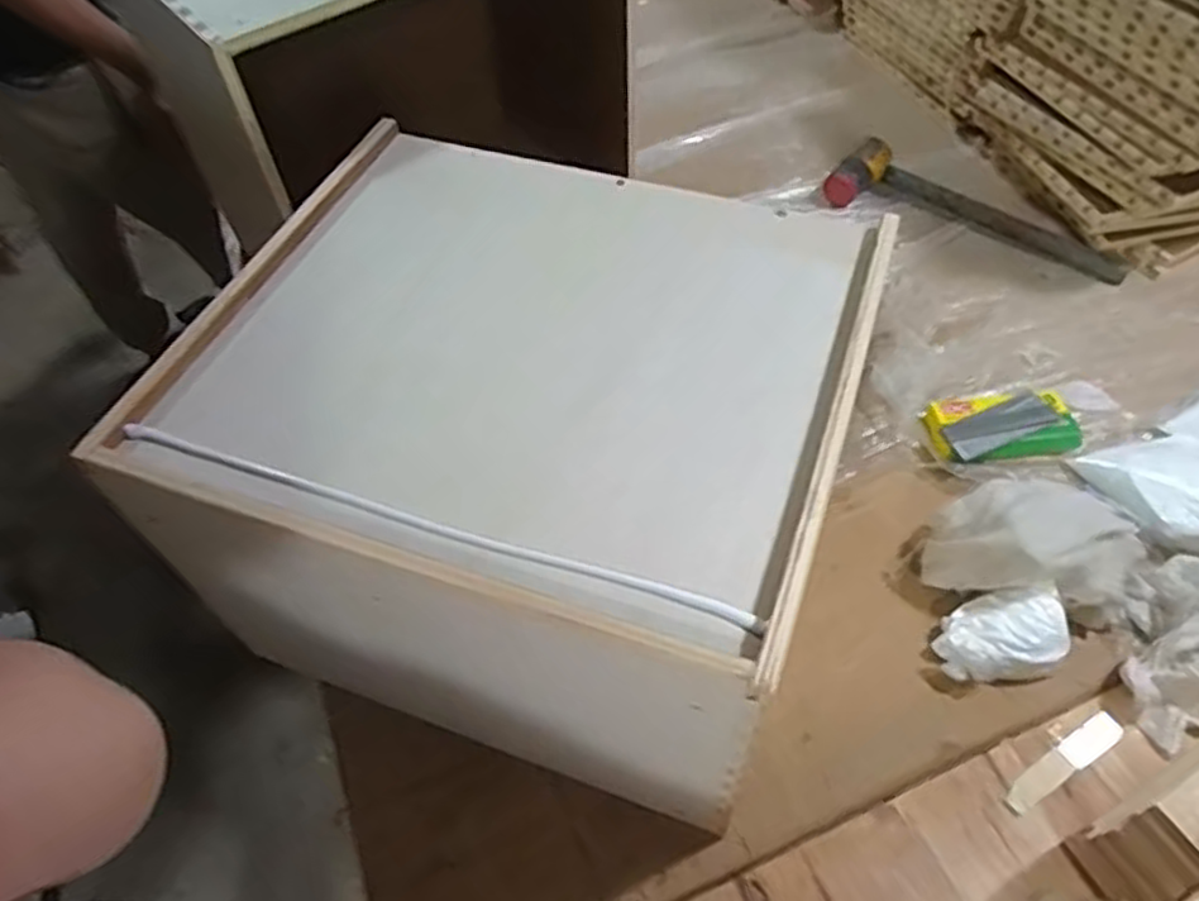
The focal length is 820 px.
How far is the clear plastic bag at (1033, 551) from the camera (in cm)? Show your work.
Endpoints: (935, 515), (1138, 567)
Real size ≈ 16.7 cm
Size in pixels = √((1138 − 935)² + (567 − 515)²) = 210 px
Distance = focal length × real size ÷ size in pixels = 820 × 16.7 ÷ 210 = 65.2 cm
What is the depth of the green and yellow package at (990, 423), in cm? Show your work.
Endpoints: (925, 432), (1076, 418)
Real size ≈ 13.9 cm
Size in pixels = √((1076 − 925)² + (432 − 418)²) = 152 px
Distance = focal length × real size ÷ size in pixels = 820 × 13.9 ÷ 152 = 75.0 cm
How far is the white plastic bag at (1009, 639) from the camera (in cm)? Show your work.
Endpoints: (930, 646), (1069, 628)
Real size ≈ 10.8 cm
Size in pixels = √((1069 − 930)² + (646 − 628)²) = 140 px
Distance = focal length × real size ÷ size in pixels = 820 × 10.8 ÷ 140 = 63.3 cm
